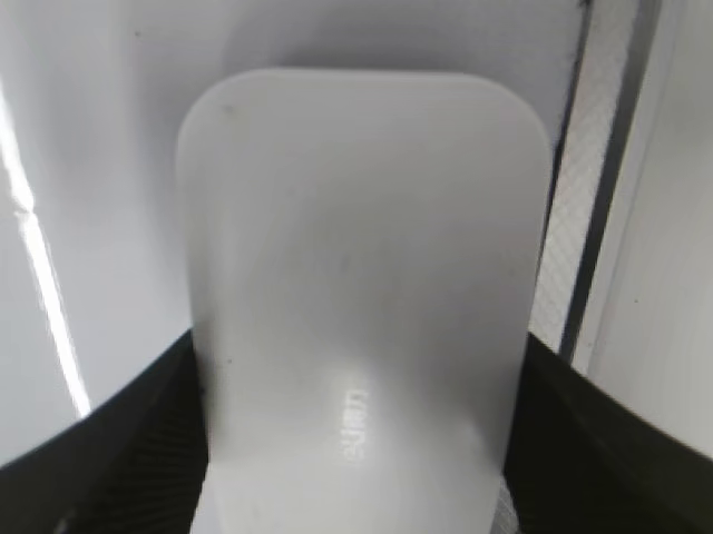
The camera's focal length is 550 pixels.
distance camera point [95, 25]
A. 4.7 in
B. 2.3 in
A

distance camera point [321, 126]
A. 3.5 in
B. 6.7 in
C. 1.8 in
A

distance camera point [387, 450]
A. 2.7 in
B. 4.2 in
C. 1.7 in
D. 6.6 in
B

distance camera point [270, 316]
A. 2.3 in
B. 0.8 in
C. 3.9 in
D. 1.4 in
C

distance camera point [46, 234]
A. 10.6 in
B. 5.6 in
B

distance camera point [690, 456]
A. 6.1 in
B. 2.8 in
B

